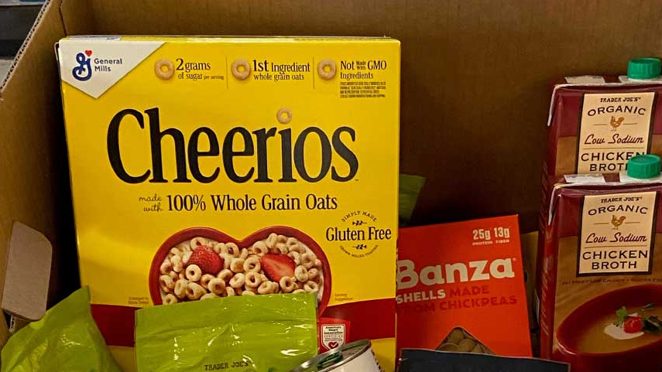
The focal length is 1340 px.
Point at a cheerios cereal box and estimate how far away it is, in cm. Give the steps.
Location: (235, 177)
Endpoints: (67, 139), (396, 209)
Size in the image = sqrt((396 - 67)^2 + (209 - 139)^2) = 336 px
Physical size ≈ 26.2 cm
Distance from the camera = focal length * physical size / size in the image = 1340 * 26.2 / 336 = 104.5 cm
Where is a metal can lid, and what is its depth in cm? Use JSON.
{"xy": [326, 362], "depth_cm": 98.6}
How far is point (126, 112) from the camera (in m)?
1.019
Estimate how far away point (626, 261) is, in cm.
108.6
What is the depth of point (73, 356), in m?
1.001
